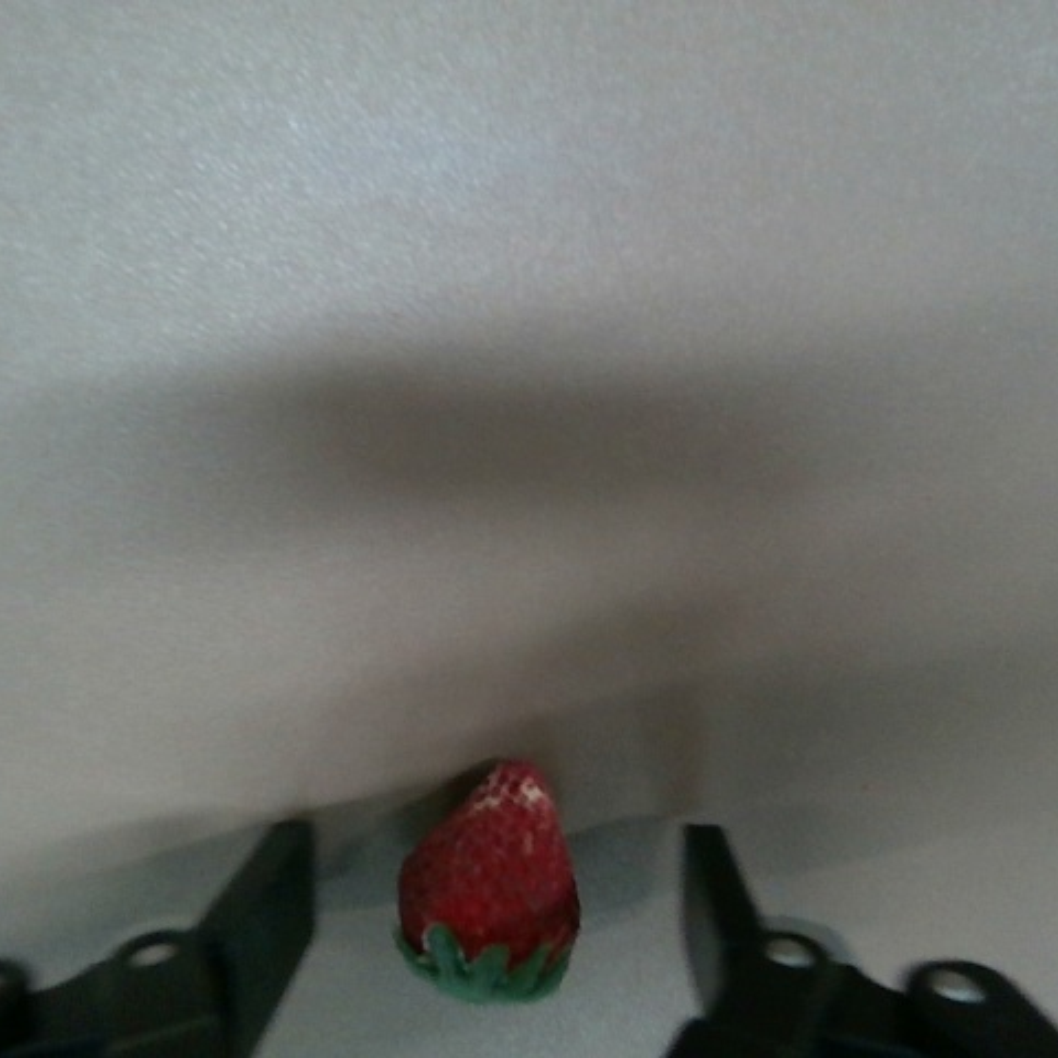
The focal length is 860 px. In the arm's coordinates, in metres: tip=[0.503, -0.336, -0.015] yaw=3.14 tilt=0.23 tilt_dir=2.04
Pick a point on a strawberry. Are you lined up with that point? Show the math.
Strawberry: at (488, 893)
Where the gripper would land: (497, 861)
Offset right in the image ~ -0.002 m
Offset up in the image ~ 0.018 m (measured in the arm's xy plane; from this camera angle, the point appears below the landing spot)
Image right, in the arm's axes = (cos(yaw), sin(yaw)) = (cos(3.14), sin(3.14)) = (-1.000, 0.002)
Image up, in the arm's axes = (-sin(yaw), cos(yaw)) = (-0.002, -1.000)
Move = offset right * image right + offset up * image up = -0.002 * (-1.000, 0.002) + 0.018 * (-0.002, -1.000) = (0.002, -0.018) m
New position = tip + move = (0.503, -0.336) + (0.002, -0.018) = (0.505, -0.354) m
Length of the move = sqrt(0.002**2 + (-0.018)**2) = 0.018 m
Lined up (within 0.02 m)? 0.018 < 0.02, so yes
